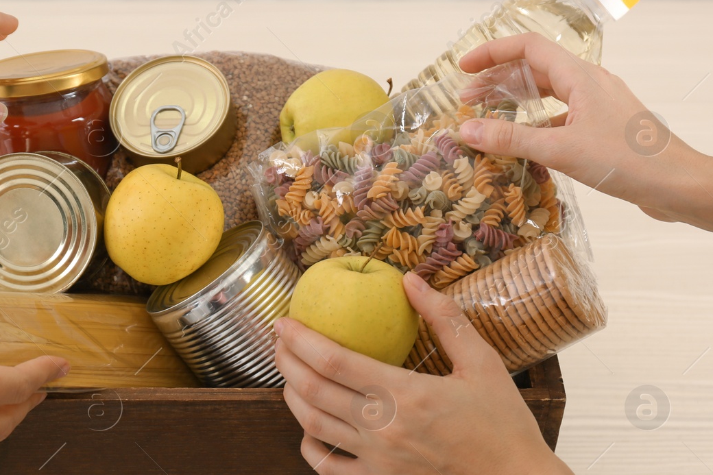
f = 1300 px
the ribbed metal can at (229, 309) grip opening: 7.7cm
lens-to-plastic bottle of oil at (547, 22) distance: 89.8cm
